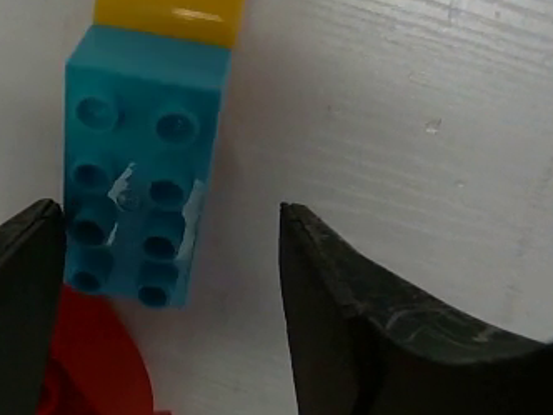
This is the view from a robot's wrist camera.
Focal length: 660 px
If you measured from the camera, how much farther would pixel 82,15 be than pixel 164,300 (centimeters)? Roughly is fine. Format: JSON -> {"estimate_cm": 3}
Range to pixel 483,312 (centimeters)? Roughly is fine. Format: JSON -> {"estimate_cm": 21}
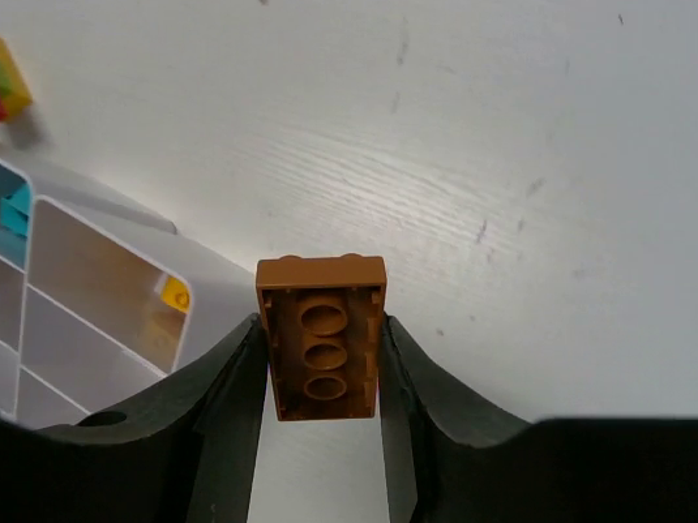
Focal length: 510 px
Range to pixel 362,483 (centimeters)? Roughly is fine. Format: JSON -> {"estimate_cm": 33}
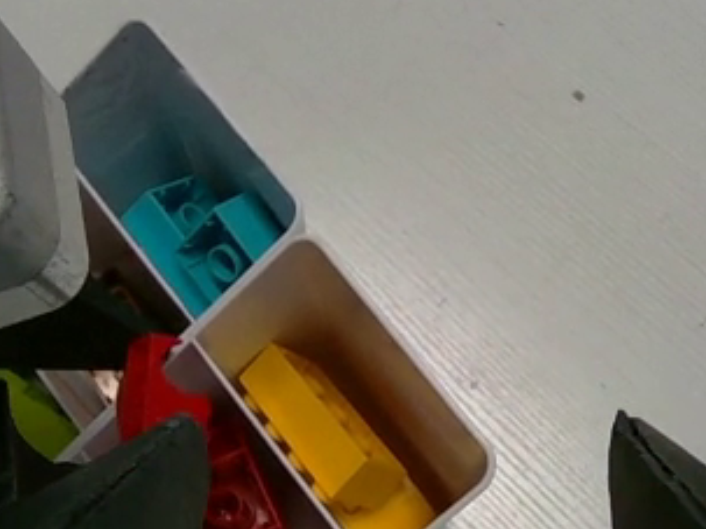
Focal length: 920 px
Range to pixel 24,464 (centimeters)? Roughly is fine. Format: JSON -> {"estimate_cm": 19}
